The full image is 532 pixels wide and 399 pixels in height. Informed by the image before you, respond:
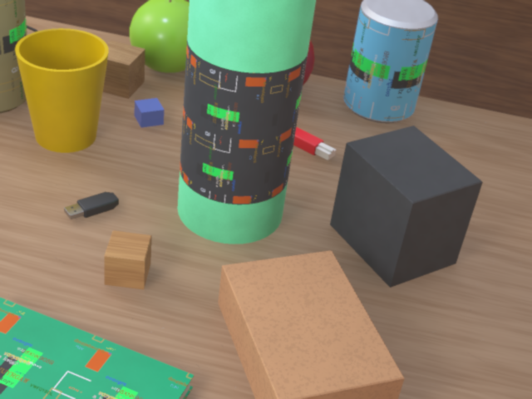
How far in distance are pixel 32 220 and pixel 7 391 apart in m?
0.182

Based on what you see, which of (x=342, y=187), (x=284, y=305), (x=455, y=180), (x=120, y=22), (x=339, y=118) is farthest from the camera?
(x=120, y=22)

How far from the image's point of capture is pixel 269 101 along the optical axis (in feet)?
1.958

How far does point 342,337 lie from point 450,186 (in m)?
0.149

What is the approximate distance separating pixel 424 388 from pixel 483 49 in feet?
2.118

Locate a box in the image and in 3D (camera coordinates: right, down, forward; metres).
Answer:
[403, 204], at (0.100, 0.003, 0.610)

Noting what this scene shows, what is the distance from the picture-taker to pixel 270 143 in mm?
621

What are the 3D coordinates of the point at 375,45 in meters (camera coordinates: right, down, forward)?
(0.103, -0.146, 0.796)

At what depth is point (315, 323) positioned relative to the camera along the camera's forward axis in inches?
21.96

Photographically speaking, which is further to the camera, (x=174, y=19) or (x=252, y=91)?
(x=174, y=19)

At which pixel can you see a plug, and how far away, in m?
(92, 205), 0.677 m

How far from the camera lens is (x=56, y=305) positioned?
23.55 inches

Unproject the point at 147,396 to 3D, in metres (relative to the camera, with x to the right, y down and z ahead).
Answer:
(-0.074, 0.123, 0.528)

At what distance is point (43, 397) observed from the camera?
518 millimetres

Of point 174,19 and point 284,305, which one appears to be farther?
point 174,19

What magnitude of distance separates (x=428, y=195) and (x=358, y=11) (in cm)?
55.8

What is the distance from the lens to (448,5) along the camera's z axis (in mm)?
1079

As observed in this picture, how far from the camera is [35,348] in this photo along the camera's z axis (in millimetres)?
548

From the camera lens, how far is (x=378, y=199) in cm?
63.5
